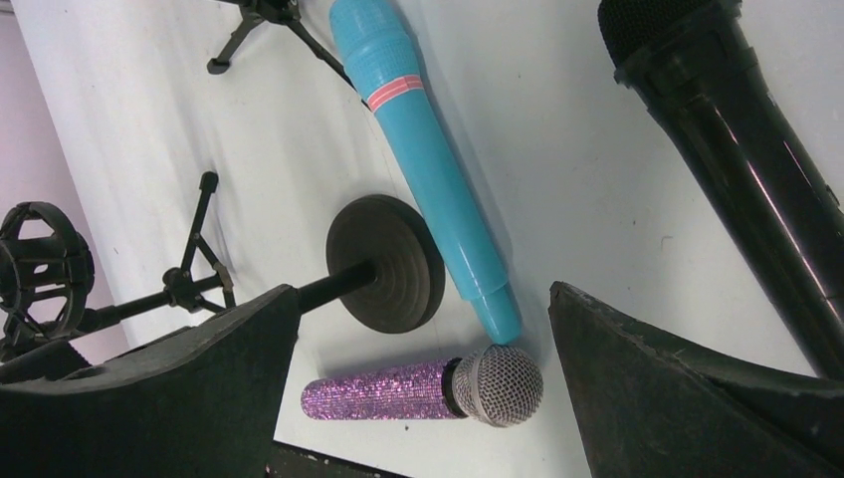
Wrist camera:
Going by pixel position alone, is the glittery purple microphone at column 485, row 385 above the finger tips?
No.
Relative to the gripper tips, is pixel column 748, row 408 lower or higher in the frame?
Lower.
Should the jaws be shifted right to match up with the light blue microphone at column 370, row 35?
No.
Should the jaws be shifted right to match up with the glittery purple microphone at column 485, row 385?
Yes.
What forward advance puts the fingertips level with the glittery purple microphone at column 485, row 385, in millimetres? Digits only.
13
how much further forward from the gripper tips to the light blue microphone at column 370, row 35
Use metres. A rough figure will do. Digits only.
0.17
